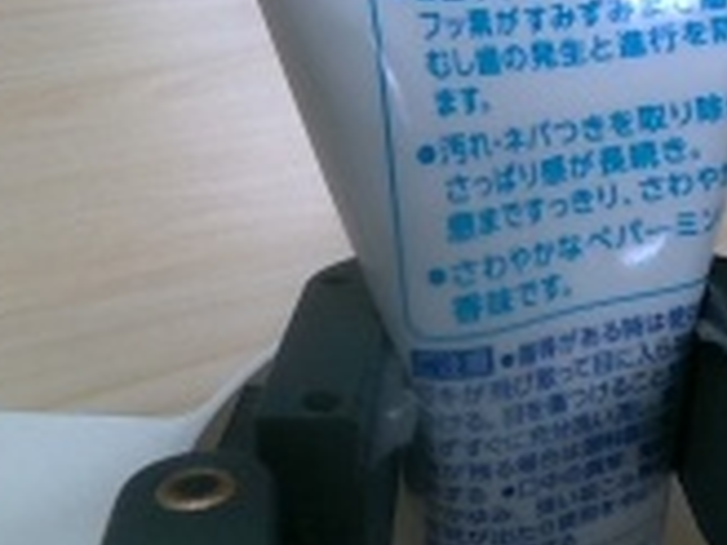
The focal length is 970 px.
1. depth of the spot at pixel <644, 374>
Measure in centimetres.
Approximately 8.7 centimeters.
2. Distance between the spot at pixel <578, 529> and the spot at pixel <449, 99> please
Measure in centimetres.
That's roughly 4.2 centimeters.
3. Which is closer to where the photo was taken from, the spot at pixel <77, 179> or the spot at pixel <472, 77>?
The spot at pixel <472, 77> is in front.
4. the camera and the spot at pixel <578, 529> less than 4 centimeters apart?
No
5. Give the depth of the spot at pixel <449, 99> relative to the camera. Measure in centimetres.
7.7 centimeters.
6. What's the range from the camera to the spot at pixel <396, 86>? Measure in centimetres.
About 7.6 centimeters from the camera.
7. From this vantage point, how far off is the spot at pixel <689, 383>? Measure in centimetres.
It's 9.1 centimeters away.
